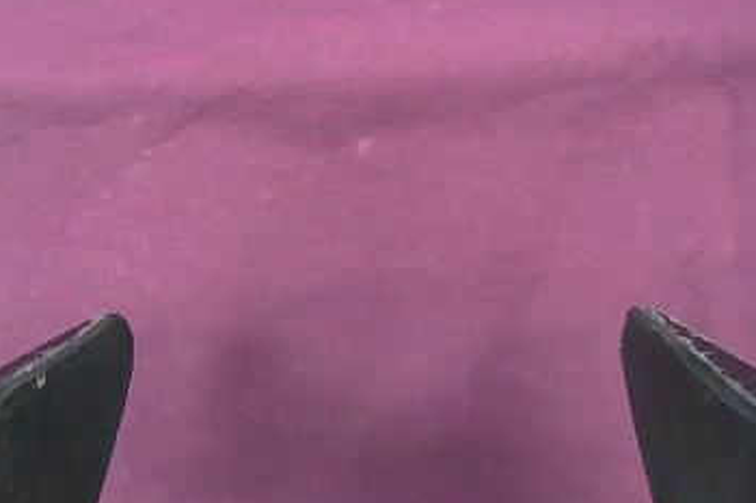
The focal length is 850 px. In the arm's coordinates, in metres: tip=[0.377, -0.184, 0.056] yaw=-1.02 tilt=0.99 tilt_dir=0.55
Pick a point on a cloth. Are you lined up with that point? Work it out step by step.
Cloth: at (91, 42)
Where the gripper would land if lowered vertically: (384, 323)
Gap right in the image ≈ -0.068 m
Gap up in the image ≈ 0.064 m
Image right, in the arm's axes = (cos(yaw), sin(yaw)) = (cos(-1.02), sin(-1.02)) = (0.523, -0.852)
Image up, in the arm's axes = (-sin(yaw), cos(yaw)) = (0.852, 0.523)
Move = gap right · image right + gap up · image up = -0.068 · (0.523, -0.852) + 0.064 · (0.852, 0.523) = (0.019, 0.091) m
Target = tip + move = (0.377, -0.184) + (0.019, 0.091) = (0.396, -0.093) m
Distance to move = √(0.019² + 0.091²) = 0.093 m
Lined up (within 0.02 m)? 0.093 ≥ 0.02, so no
